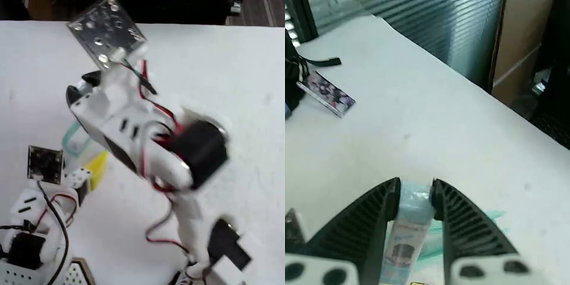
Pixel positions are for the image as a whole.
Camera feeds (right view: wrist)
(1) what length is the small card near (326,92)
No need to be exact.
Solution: 10 centimetres.
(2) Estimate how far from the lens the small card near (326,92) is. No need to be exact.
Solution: 52 centimetres.
